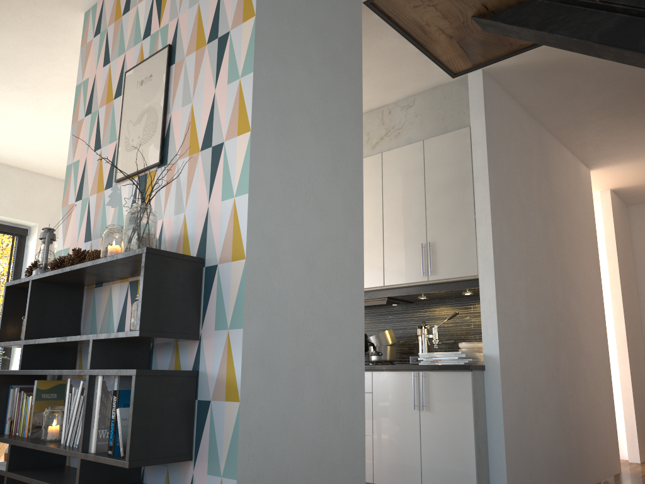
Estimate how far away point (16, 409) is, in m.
2.551
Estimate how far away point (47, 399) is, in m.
2.387
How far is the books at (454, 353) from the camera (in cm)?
353.5
